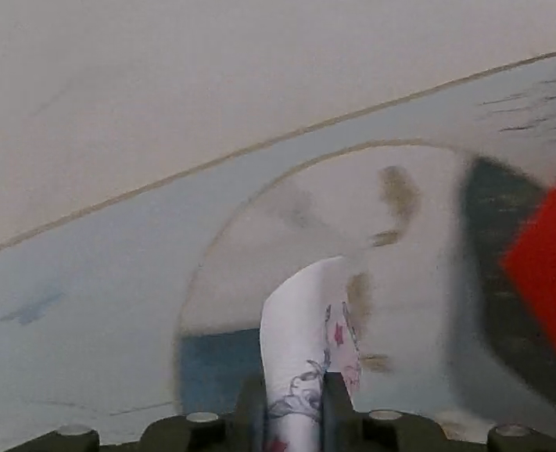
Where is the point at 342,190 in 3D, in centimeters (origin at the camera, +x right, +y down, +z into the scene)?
(3.5, -1.9, 31.6)

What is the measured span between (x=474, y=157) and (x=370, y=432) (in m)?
0.27

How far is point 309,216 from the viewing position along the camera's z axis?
0.31 metres

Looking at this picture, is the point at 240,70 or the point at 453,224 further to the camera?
the point at 240,70

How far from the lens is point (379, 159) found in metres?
0.33

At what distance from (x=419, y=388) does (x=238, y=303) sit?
0.10 meters

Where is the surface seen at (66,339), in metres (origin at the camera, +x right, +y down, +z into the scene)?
(-0.102, 0.054, 0.265)

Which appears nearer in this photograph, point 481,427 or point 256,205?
point 481,427

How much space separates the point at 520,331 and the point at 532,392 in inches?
1.28

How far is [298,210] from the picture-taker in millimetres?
308

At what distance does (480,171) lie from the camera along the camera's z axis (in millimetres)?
328

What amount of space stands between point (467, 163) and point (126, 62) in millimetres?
222

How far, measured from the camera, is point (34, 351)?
10.28 inches

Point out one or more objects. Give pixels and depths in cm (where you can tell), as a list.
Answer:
- counter (62, 80): 35.1 cm
- small printed cloth (310, 353)

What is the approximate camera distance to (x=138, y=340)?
0.27m

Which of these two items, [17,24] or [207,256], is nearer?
[207,256]

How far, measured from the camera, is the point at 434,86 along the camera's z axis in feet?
1.19

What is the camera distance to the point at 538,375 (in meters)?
0.27
